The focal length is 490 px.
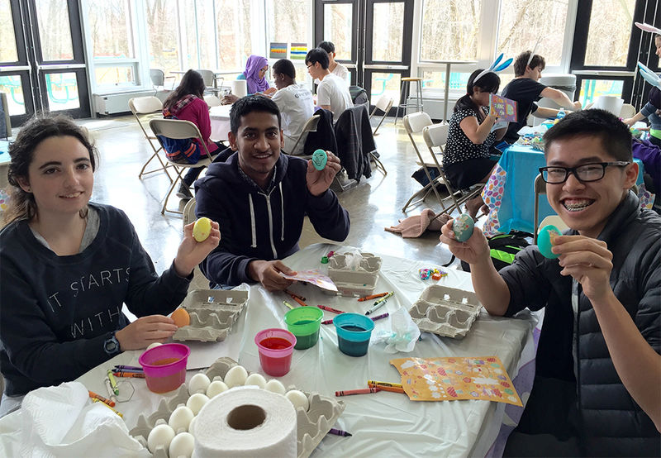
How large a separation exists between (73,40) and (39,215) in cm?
944

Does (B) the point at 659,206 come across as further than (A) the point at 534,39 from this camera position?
No

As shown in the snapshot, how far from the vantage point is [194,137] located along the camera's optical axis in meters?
4.44

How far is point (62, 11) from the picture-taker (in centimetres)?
884

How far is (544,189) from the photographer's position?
2682 millimetres

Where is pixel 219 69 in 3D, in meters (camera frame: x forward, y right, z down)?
(11.66, -2.63, -3.76)

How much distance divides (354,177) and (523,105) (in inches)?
75.4

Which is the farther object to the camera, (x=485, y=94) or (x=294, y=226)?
(x=485, y=94)

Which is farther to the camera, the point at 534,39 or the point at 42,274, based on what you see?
the point at 534,39

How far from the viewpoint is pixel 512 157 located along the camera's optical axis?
3.43 meters

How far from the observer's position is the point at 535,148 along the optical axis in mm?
3473

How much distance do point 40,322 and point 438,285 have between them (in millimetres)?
1106

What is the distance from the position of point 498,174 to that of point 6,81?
829 cm

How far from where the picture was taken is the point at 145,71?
10.7m

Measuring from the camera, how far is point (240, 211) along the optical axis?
1.92 meters

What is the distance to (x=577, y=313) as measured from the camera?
3.97 ft

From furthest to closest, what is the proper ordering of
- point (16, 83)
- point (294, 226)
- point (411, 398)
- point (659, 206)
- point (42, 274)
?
point (16, 83) → point (659, 206) → point (294, 226) → point (42, 274) → point (411, 398)

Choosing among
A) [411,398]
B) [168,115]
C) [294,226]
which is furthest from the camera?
[168,115]

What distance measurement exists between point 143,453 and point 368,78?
1062 centimetres

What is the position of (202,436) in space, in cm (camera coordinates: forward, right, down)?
(65, -17, 27)

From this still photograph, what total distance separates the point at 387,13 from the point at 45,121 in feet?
32.5

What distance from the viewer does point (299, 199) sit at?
2.04m

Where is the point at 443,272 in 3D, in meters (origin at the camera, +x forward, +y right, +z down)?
(1.68, 0.38, 0.15)
